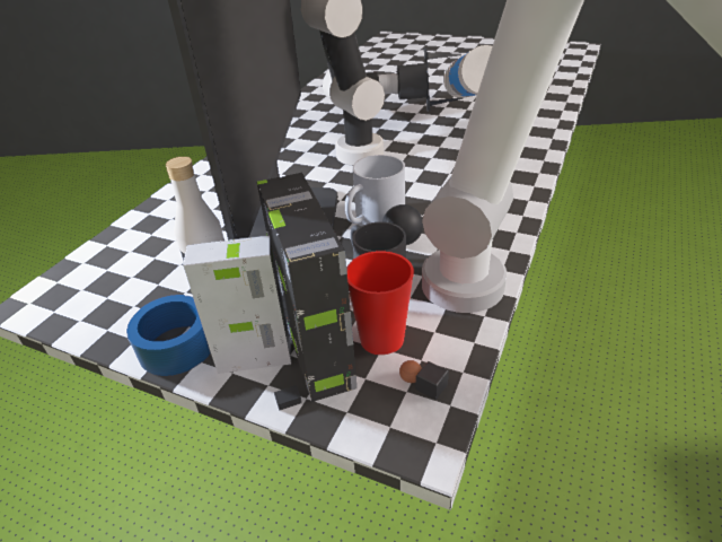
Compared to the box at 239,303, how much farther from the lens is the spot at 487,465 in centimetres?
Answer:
My estimate is 90.4 cm.
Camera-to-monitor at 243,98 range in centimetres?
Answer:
I'd estimate 67.1 cm.
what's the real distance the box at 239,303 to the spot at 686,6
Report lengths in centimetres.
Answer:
The distance is about 51.4 cm.
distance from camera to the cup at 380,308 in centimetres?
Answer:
The depth is 62.9 cm.
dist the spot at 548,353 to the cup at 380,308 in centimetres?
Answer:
About 137.1 cm.
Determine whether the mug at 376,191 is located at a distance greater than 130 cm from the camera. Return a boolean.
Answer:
False
